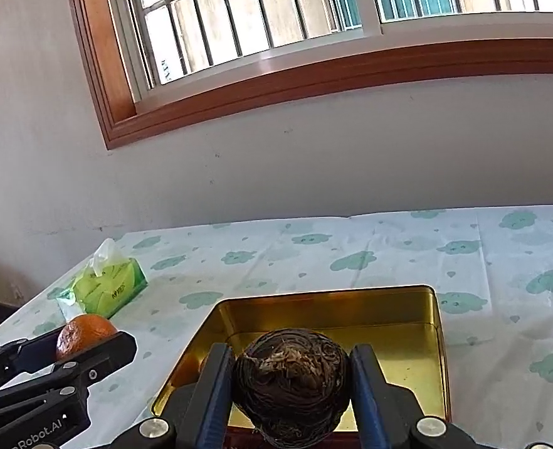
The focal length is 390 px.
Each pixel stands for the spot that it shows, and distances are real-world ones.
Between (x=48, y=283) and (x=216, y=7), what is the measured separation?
4.645ft

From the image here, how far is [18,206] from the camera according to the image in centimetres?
145.4

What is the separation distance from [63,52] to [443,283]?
47.61 inches

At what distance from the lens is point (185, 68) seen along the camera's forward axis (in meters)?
1.11

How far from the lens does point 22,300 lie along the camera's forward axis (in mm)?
1853

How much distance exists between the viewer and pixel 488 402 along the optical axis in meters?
0.26

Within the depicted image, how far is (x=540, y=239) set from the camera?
45.9 cm

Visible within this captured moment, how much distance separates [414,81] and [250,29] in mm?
534

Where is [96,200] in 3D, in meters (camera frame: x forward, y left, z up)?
(1.180, 0.597, 0.088)

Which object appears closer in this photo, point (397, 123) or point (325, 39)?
point (397, 123)

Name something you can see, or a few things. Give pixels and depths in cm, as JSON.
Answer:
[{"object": "tin box", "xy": [344, 320], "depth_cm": 40.0}, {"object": "orange", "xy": [84, 332], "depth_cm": 19.2}]

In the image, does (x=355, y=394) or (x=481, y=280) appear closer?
(x=355, y=394)

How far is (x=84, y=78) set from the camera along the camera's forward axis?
3.267 feet

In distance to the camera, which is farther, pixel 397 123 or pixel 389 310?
pixel 397 123

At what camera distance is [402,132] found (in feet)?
2.33

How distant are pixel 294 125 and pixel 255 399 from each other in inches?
29.34

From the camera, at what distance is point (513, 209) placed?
0.56 m

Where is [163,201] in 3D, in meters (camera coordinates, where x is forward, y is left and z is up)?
(1.049, 0.317, 0.067)
